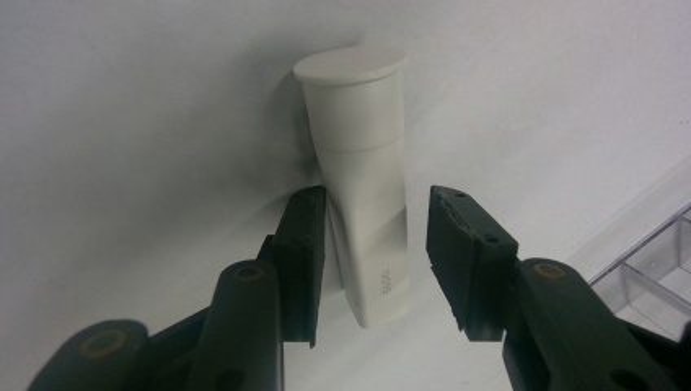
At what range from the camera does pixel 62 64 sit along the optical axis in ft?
0.27

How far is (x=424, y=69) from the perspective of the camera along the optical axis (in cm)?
10.9

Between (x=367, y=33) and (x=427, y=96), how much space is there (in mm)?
29

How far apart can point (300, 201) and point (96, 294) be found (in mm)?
77

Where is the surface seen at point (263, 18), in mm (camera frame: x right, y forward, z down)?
(-21, 89, -44)

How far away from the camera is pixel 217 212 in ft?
0.36

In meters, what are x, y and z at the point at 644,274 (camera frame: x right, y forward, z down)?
(0.172, 0.202, 0.046)

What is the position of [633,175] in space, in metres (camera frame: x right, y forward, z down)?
(0.137, 0.167, -0.009)

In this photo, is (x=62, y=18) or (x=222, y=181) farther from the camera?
(x=222, y=181)

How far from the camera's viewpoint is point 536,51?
0.12 m

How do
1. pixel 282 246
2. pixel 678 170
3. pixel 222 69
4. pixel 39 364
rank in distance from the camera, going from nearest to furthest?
pixel 282 246, pixel 222 69, pixel 39 364, pixel 678 170

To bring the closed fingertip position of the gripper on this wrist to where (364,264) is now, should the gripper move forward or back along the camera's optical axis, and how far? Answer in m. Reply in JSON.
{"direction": "back", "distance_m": 0.017}

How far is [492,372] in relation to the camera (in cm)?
21.9

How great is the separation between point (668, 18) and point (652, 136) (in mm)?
52

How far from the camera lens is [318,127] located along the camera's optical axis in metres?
0.08

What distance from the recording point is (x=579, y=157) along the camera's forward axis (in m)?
0.15

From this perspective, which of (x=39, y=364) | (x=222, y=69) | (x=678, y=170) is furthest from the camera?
(x=678, y=170)

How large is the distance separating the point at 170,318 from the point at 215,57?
3.57 inches

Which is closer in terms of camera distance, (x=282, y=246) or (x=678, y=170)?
(x=282, y=246)

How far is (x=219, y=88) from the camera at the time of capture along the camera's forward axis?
94mm

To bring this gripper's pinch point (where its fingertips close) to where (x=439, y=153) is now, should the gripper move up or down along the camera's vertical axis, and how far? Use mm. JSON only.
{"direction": "up", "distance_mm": 21}

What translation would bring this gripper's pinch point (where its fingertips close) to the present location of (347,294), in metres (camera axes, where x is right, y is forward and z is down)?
(-0.008, 0.004, 0.026)

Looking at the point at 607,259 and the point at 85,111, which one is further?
the point at 607,259

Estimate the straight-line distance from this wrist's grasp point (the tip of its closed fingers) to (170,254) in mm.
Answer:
66

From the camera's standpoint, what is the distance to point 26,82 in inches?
3.17

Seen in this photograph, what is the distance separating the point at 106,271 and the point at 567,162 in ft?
0.58

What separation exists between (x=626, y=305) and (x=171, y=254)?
25.2 cm
